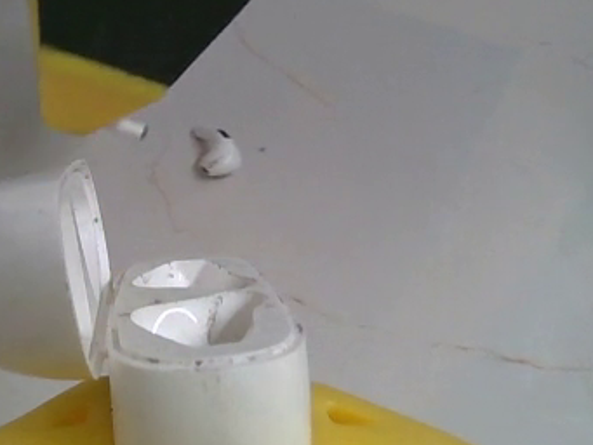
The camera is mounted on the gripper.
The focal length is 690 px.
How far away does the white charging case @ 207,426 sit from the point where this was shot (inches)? 2.4 inches
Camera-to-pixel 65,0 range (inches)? 6.1 inches
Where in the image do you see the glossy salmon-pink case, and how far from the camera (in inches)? This photo doesn't show any glossy salmon-pink case.
